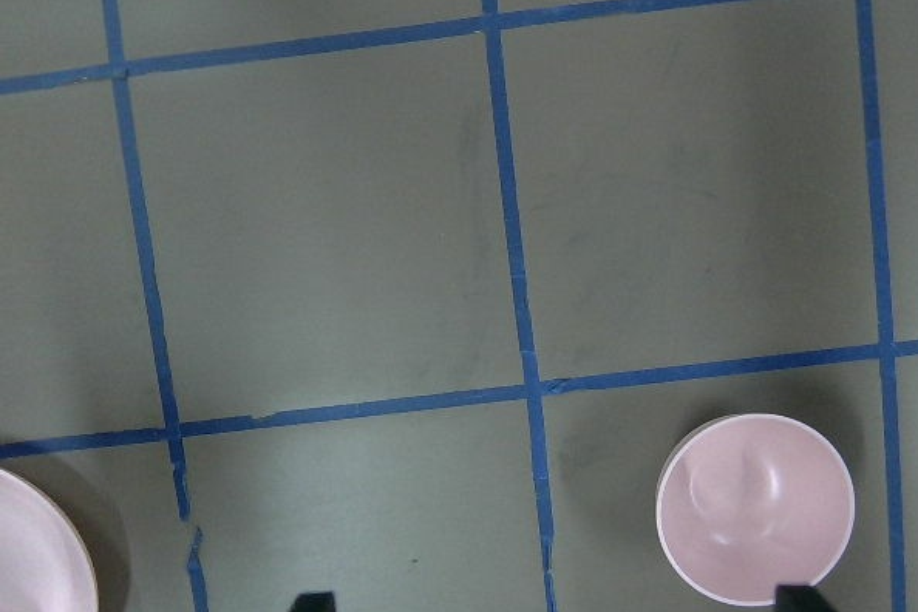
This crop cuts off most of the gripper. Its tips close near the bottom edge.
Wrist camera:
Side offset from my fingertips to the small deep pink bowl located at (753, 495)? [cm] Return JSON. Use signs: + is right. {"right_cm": 15.6}
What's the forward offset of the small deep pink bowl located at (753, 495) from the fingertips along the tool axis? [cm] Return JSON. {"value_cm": 31.4}
